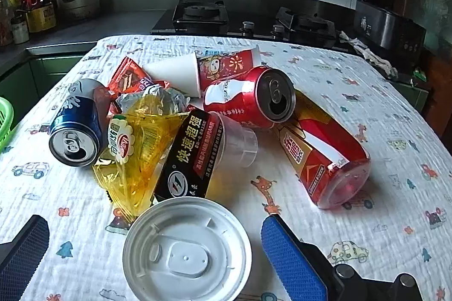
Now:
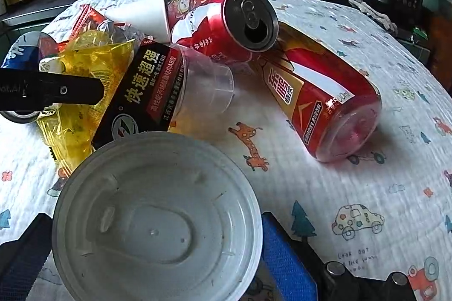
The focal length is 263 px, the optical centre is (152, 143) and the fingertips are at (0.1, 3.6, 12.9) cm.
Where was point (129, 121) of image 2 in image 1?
[181, 177]
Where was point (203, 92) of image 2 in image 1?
[233, 152]
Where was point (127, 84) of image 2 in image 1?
[178, 146]
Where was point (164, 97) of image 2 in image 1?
[206, 157]
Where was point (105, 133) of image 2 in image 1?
[163, 187]
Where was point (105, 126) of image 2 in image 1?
[163, 181]
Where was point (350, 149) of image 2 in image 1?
[345, 198]
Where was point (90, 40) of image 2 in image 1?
[146, 104]
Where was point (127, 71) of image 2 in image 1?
[177, 134]
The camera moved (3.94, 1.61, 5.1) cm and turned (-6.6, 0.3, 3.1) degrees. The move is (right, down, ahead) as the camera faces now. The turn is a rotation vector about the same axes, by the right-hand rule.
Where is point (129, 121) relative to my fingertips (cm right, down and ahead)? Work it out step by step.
Same point in image 1: (181, 177)
Lens distortion: small
Corrected for the turn = (181, 177) rotated by (6.6, -0.3, -3.1) degrees = (180, 145)
Shift in x = 180 - 129 = 51 px
Pixels from centre = 180 - 152 = 28 px
Depth = (focal length · move right - pixels from centre · move ahead) / shift = (263 · 3.94 - 28 · 5.1) / 51 = (1036.22 - 142.8) / 51 = 893.42 / 51 = 17.5 cm
Right of the camera = (x - centre x) · depth / focal length = (129 - 152) · 17.5 / 263 = -1.5 cm
Down from the camera = (y - centre y) · depth / focal length = (121 - 143) · 17.5 / 263 = -1.5 cm
From the fingertips = (right, down, depth) - fingertips = (-1.5, -1.5, 17.5) - (0.1, 3.6, 12.9) = (-1.6, -5.1, 4.6) cm
Between the fingers? no
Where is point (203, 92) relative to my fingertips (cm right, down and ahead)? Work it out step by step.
Same point in image 1: (233, 152)
Lens distortion: too large to triangulate
Depth by eye ≈ 19.8 cm
Right of the camera = (x - centre x) · depth / focal length = (203 - 152) · 19.8 / 263 = 3.8 cm
Down from the camera = (y - centre y) · depth / focal length = (92 - 143) · 19.8 / 263 = -3.8 cm
From the fingertips = (right, down, depth) - fingertips = (3.8, -3.8, 19.8) - (0.1, 3.6, 12.9) = (3.7, -7.4, 6.9) cm
Between the fingers? no
